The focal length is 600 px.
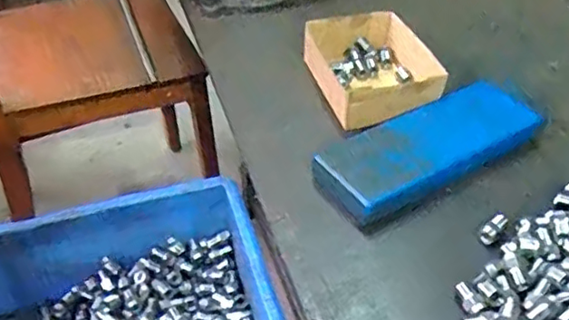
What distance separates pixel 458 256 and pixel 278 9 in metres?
0.455

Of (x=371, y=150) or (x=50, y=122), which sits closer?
(x=371, y=150)

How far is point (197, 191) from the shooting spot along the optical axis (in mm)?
707

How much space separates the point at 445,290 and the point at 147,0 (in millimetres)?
722

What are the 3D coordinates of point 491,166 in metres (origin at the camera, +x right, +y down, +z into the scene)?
(0.214, 0.007, 0.618)

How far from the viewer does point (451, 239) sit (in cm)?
55.9

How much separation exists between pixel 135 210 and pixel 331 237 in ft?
0.851

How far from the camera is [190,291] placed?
0.730 m

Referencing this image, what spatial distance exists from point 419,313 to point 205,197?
30.6 cm

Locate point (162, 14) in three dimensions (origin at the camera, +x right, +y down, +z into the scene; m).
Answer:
(-0.214, -0.256, 1.057)

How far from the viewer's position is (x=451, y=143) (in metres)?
0.603

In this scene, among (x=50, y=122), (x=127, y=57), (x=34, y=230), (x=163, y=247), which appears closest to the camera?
(x=34, y=230)

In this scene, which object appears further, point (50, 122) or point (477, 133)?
point (50, 122)

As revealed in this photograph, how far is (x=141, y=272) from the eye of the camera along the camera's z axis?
72.8cm

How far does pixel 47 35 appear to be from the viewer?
3.756ft

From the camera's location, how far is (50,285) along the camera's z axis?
2.390 ft

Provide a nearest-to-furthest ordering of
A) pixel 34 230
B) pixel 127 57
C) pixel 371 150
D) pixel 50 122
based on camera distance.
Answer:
pixel 371 150 → pixel 34 230 → pixel 50 122 → pixel 127 57

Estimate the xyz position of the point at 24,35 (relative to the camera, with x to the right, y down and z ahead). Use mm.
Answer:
(-483, -231, 1121)

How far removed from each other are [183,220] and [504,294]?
0.390 metres

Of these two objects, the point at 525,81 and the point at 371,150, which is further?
the point at 525,81

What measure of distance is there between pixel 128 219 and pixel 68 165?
39.16 inches

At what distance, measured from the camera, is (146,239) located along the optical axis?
731 mm

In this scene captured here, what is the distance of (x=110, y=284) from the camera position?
0.727 m
